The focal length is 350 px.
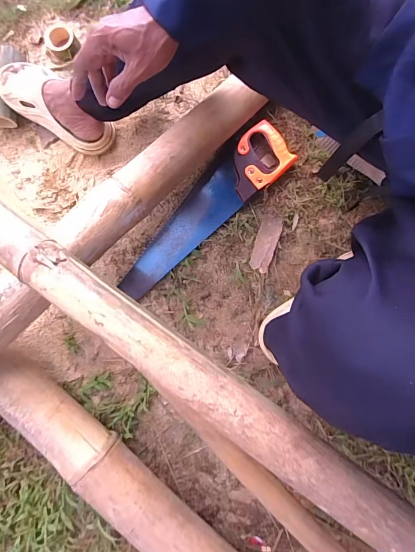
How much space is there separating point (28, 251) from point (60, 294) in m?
0.068

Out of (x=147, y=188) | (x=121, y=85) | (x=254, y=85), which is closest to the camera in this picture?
(x=121, y=85)

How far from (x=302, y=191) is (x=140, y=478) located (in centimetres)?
58.4

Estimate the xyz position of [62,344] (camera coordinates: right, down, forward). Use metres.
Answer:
(-0.267, 0.112, 0.691)

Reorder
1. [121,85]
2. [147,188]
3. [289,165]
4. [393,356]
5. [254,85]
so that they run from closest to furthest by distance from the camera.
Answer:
[393,356] → [121,85] → [254,85] → [147,188] → [289,165]

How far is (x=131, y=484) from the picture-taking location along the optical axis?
611mm

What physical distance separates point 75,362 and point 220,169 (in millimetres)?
465

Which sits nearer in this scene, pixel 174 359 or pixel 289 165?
pixel 174 359

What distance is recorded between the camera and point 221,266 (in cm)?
69.5

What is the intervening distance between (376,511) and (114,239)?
19.55 inches

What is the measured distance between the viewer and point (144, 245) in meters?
0.692

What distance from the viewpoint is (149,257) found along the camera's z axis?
691mm

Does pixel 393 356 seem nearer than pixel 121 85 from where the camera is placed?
Yes

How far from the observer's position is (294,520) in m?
0.581

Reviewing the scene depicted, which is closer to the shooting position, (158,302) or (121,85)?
(121,85)

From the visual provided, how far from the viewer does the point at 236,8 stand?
343mm

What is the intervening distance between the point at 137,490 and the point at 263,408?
32.0 cm

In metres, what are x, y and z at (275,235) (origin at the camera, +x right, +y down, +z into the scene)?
(0.138, -0.092, 0.681)

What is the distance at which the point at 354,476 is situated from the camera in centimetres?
39.8

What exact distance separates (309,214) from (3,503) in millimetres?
743

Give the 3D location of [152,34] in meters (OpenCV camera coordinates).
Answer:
(-0.057, -0.257, 0.329)

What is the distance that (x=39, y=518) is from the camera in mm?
666

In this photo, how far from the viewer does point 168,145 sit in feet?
1.934
